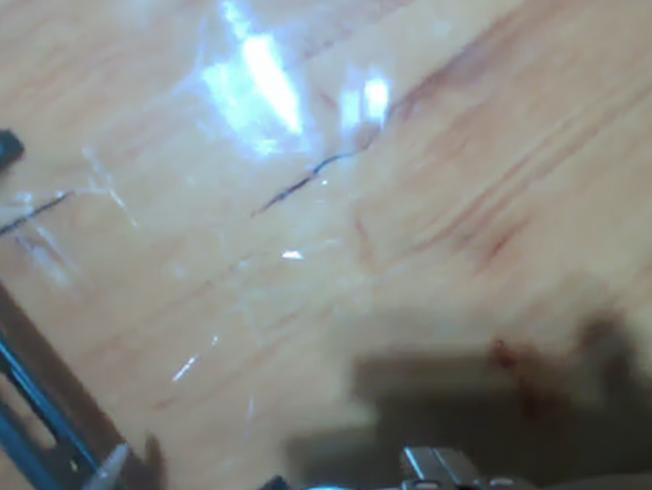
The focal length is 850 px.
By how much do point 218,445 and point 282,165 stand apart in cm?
16.0

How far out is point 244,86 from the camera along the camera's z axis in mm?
463

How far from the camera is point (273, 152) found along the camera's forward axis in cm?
46.6

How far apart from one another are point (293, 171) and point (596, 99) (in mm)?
166

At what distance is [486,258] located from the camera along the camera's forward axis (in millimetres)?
472

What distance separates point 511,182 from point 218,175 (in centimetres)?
15.9

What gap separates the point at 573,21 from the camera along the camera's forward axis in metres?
0.465

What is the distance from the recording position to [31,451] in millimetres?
349

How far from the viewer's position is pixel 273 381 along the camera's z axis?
18.61 inches

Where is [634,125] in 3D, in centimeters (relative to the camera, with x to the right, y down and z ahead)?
(16.5, -6.4, 46.9)

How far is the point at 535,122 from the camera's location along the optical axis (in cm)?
46.8

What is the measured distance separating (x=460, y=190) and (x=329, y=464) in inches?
6.63

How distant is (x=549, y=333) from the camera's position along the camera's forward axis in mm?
475

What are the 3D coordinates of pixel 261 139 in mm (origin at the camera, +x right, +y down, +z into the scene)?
(-35, -58, 465)

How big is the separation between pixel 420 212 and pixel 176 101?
0.478 feet

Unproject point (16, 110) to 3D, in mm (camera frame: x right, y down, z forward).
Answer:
(-168, -73, 461)

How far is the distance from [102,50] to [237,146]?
88 millimetres

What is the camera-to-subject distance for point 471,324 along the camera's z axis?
47.3 centimetres
